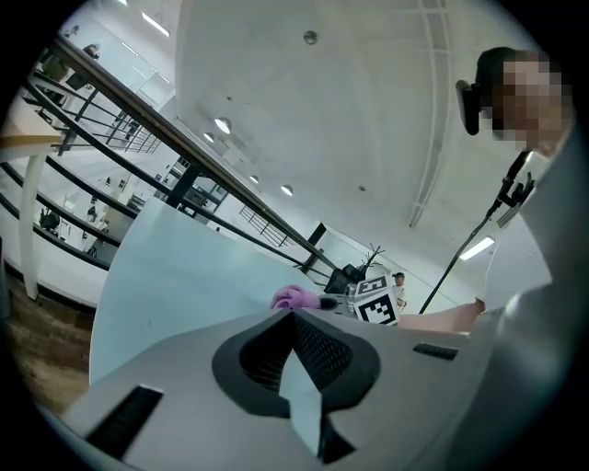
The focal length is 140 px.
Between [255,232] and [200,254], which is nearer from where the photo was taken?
[200,254]

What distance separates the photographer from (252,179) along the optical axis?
7.342 metres

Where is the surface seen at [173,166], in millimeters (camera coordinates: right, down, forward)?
(-5326, -3028, 4561)

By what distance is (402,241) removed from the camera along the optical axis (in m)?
3.597

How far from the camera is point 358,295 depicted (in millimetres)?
212

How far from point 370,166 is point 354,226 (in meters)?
2.059

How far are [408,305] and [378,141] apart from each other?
421.4 cm

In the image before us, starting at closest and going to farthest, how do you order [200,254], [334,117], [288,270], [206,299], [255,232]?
[206,299]
[200,254]
[288,270]
[334,117]
[255,232]

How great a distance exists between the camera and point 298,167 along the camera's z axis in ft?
16.363

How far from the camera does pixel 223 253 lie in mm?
472

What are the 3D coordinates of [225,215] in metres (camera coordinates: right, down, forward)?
(-3.961, -1.090, 7.337)

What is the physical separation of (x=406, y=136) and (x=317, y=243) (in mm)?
4855

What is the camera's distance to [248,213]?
24.500ft

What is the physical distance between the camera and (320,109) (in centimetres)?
238.0

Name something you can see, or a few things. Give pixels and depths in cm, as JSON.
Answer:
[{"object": "cloth", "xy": [295, 297], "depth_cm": 26.6}]

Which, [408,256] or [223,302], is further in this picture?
[408,256]

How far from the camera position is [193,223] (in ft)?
1.615

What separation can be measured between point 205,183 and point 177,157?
6.707 ft
